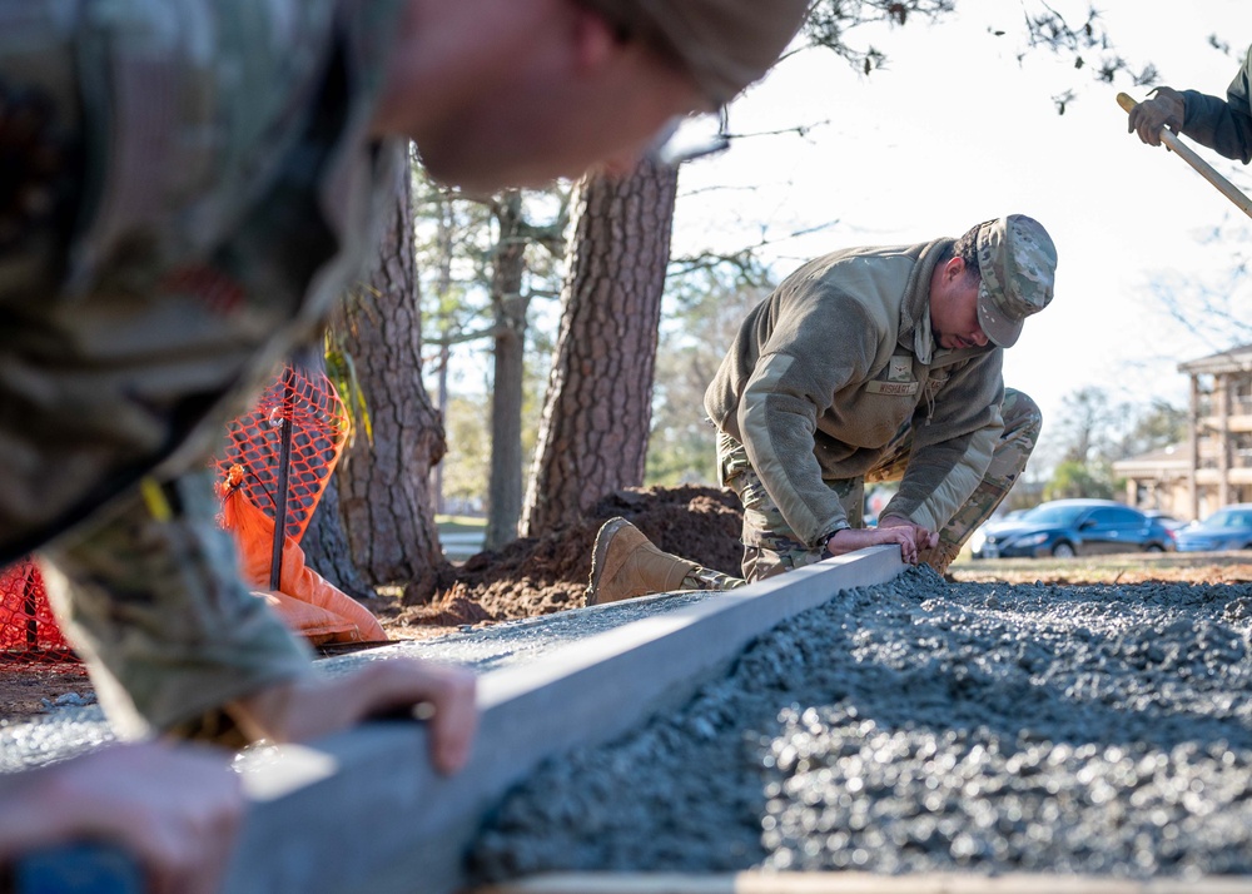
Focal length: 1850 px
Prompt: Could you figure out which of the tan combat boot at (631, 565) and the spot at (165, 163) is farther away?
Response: the tan combat boot at (631, 565)

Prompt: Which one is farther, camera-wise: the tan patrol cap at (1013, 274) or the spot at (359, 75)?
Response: the tan patrol cap at (1013, 274)

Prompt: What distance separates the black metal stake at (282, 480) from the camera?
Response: 3.72 m

